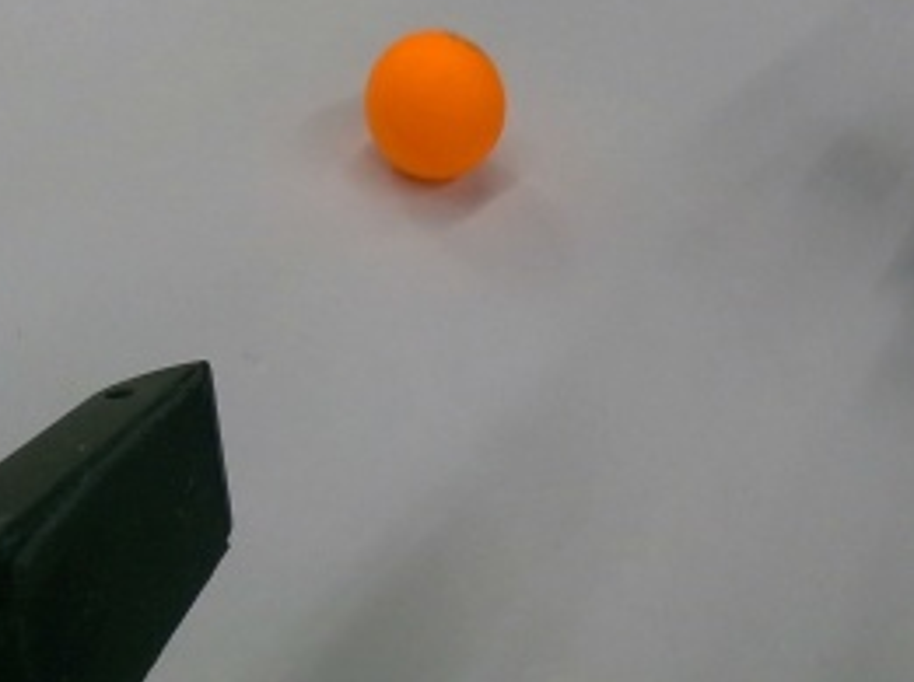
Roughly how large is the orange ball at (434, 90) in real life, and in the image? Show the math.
True size ≈ 3.9 cm
Opposite edges: (434, 33), (434, 180)
Apparent size = 180 − 33 = 147 px
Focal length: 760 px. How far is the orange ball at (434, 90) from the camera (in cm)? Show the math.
Distance from the camera = focal length × true size / apparent size = 760 × 3.9 / 147 = 20.2 cm
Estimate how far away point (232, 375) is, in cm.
17.7
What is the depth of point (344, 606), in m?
0.153
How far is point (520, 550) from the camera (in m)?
0.168
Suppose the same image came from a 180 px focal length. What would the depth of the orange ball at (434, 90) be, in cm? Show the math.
Distance from the camera = focal length × true size / apparent size = 180 × 3.9 / 147 = 4.8 cm
